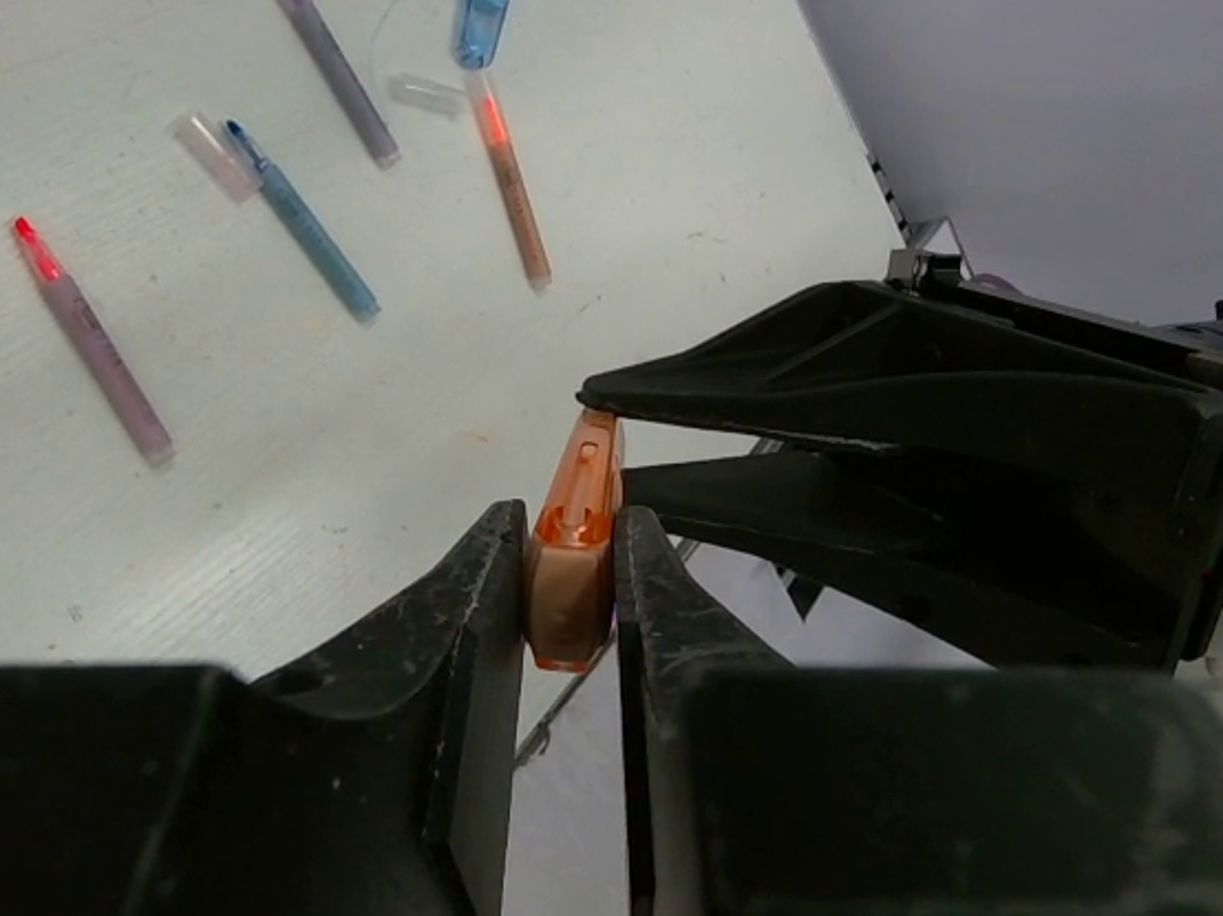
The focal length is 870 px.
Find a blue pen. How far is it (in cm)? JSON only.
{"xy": [283, 199], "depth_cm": 39.4}
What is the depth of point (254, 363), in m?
0.39
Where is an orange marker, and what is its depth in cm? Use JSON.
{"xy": [480, 89], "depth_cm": 47.7}
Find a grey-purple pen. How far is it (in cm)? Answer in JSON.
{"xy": [62, 296], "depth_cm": 33.3}
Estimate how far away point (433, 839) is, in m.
0.08
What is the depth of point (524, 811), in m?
0.46
